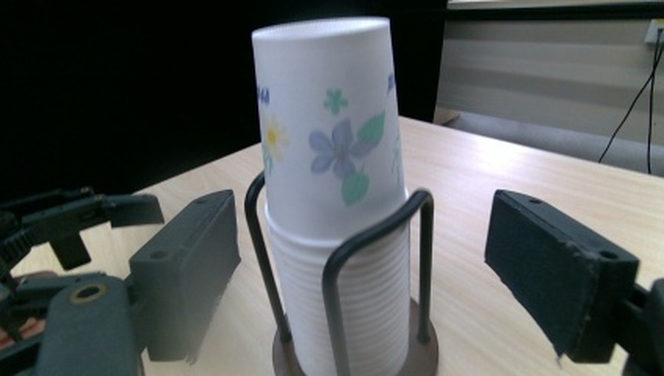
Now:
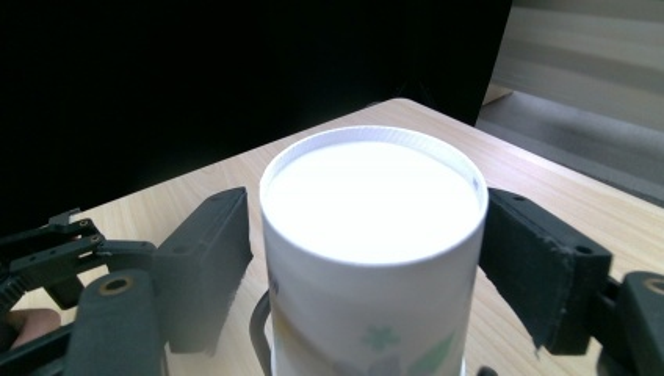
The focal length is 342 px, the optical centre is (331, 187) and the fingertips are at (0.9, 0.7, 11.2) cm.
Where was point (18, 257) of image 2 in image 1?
[29, 213]
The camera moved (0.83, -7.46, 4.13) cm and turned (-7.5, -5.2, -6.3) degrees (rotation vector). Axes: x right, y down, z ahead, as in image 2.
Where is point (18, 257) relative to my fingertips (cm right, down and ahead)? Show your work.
In image 1: (29, 213)
Lens distortion: small
With the camera's turn undone = (29, 213) rotated by (7.5, 5.2, 6.3) degrees = (80, 138)
Disparity in y = 138 - 257 = -119 px
Pixels from centre = 138 - 187 = -49 px
Depth = (focal length * move down - pixels from centre * move ahead) / disparity = (342 * (-7.46) - (-49) * 4.13) / (-119) = (-2551.32 - (-202.37)) / (-119) = -2348.95 / (-119) = 19.7 cm
Right of the camera: about -18.2 cm
Down from the camera: about 4.1 cm
From the fingertips = (right, down, depth) - fingertips = (-18.2, 4.1, 19.7) - (0.9, 0.7, 11.2) = (-19.1, 3.4, 8.5) cm
Between the fingers? no
